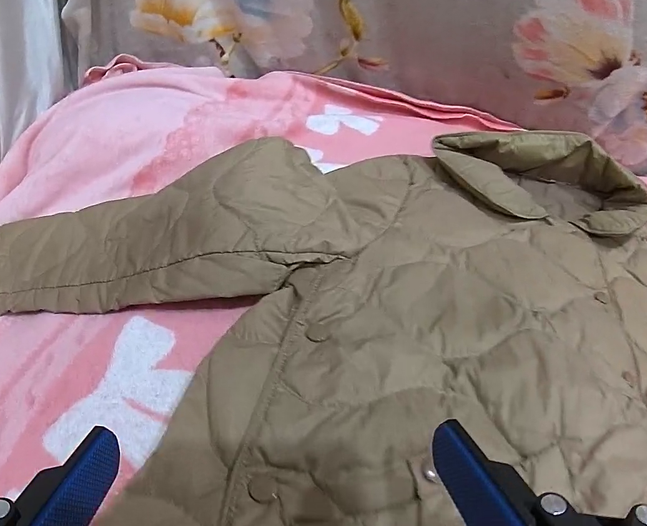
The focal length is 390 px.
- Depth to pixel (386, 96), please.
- Maybe 52.9 centimeters.
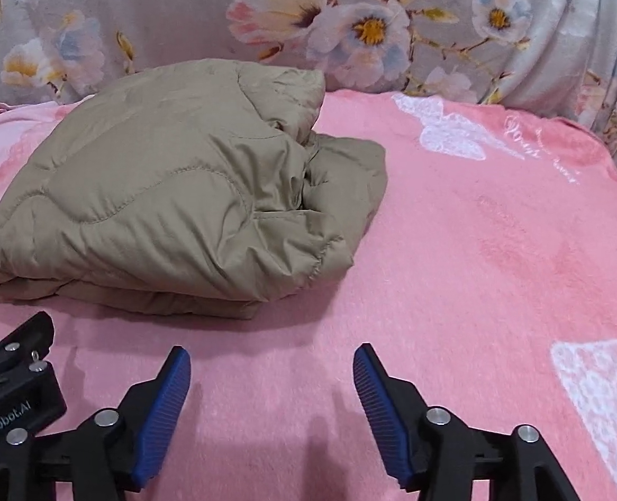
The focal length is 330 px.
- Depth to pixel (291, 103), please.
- Maybe 23.2 centimeters.
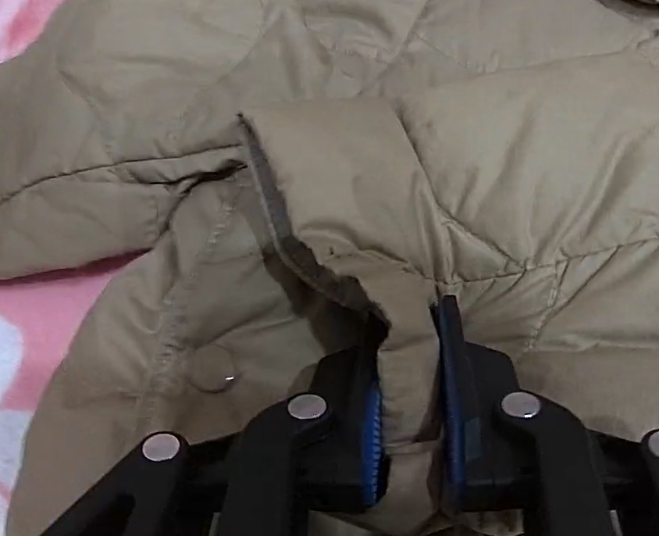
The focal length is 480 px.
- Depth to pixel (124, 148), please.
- Maybe 14.8 centimeters.
